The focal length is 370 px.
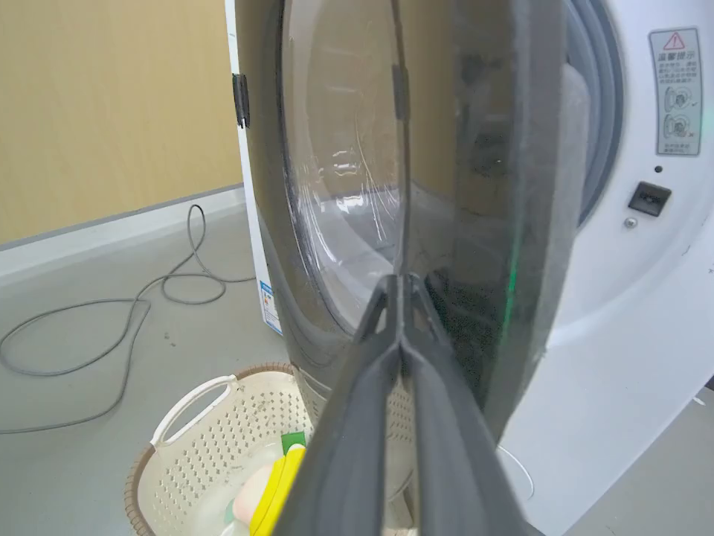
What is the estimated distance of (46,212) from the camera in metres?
0.910

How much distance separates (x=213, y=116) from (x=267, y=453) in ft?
2.977

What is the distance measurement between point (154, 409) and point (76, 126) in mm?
672

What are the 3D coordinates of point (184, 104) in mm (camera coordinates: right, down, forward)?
(-454, -430, 994)

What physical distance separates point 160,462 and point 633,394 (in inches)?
19.73

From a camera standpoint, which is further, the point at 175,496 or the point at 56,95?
the point at 56,95

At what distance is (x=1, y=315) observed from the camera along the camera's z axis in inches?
31.64

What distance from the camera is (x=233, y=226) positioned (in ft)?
3.812

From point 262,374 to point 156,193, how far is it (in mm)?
775

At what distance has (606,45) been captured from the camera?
23.1 centimetres

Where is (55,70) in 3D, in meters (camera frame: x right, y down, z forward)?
(-0.632, -0.415, 0.792)

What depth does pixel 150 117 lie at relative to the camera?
3.144 feet

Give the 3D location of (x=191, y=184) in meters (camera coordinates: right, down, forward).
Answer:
(-0.485, -0.244, 1.117)

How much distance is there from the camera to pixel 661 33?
0.209 meters

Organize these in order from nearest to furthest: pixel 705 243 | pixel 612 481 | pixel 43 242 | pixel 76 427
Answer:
1. pixel 705 243
2. pixel 612 481
3. pixel 76 427
4. pixel 43 242

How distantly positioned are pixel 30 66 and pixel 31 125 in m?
0.119

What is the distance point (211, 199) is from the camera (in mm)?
1187

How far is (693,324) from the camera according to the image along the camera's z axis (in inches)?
9.61

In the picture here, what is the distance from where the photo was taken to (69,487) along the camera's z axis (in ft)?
1.745

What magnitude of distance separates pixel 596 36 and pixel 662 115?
0.072m

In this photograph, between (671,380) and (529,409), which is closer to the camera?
(671,380)

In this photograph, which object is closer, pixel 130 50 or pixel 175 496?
pixel 175 496

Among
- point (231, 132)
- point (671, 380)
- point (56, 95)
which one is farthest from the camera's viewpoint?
point (231, 132)
